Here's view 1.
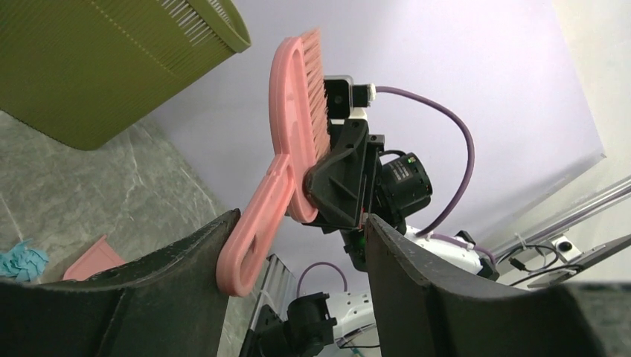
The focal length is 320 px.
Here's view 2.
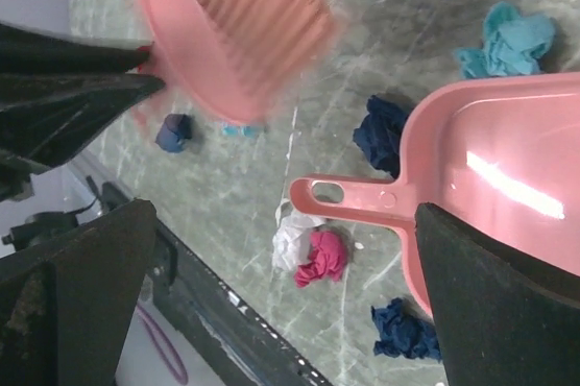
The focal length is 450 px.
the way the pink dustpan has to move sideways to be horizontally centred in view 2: left.
